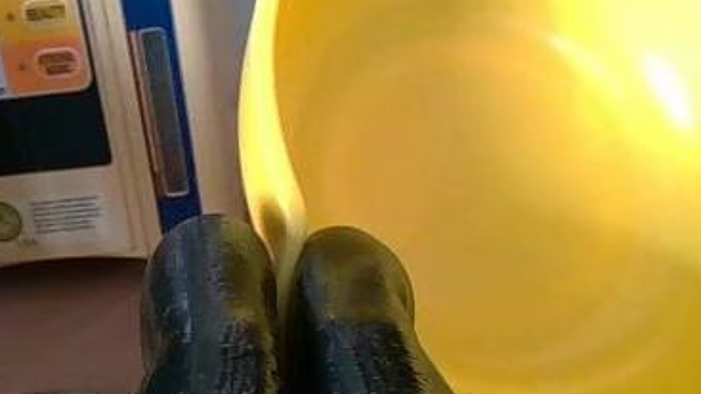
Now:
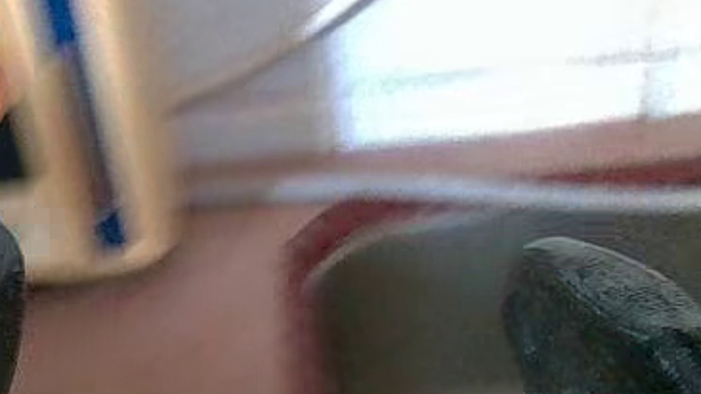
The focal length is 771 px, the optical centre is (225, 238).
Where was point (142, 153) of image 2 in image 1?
[218, 132]
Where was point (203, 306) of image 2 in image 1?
hidden
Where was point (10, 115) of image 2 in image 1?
[92, 85]
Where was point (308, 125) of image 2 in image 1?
hidden
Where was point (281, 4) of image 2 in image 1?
out of view
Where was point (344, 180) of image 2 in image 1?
hidden
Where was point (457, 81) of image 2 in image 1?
hidden
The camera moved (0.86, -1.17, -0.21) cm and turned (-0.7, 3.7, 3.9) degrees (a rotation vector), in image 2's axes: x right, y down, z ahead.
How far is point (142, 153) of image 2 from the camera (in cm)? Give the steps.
In image 1: (218, 132)
Lens distortion: small
Corrected for the turn = (218, 132) rotated by (0.7, -3.7, -3.9) degrees = (161, 124)
Parallax in y = 124 - 153 = -29 px
Pixels from centre = 124 - 238 = -114 px
Depth = (focal length * move down - pixels from centre * move ahead) / parallax = (771 * (-1.17) - (-114) * (-0.21)) / (-29) = (-902.07 - 23.94) / (-29) = -926.01 / (-29) = 31.9 cm
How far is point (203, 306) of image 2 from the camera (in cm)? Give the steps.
In image 1: hidden, so can't triangulate
Depth ≈ 34.9 cm
